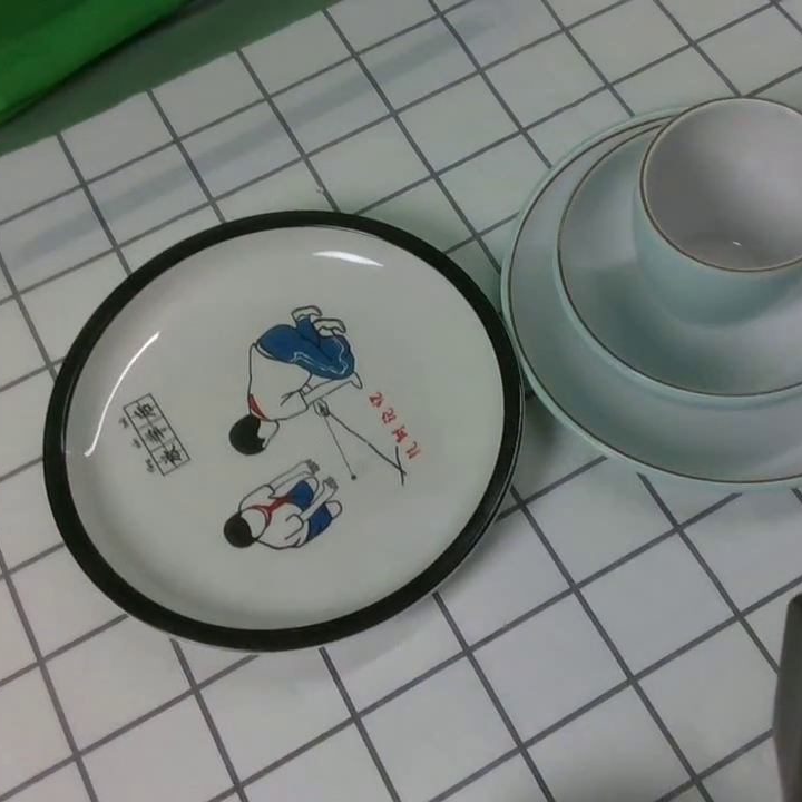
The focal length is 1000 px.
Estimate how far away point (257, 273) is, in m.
0.437
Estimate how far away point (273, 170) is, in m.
0.471
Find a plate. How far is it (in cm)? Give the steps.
Location: (284, 419)
Endpoints: (46, 431), (520, 431)
Size in the image = 520 - 46 = 474 px
Physical size ~ 18.8 cm
Depth = focal length * physical size / size in the image = 1000 * 18.8 / 474 = 39.7 cm
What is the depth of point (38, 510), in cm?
41.0
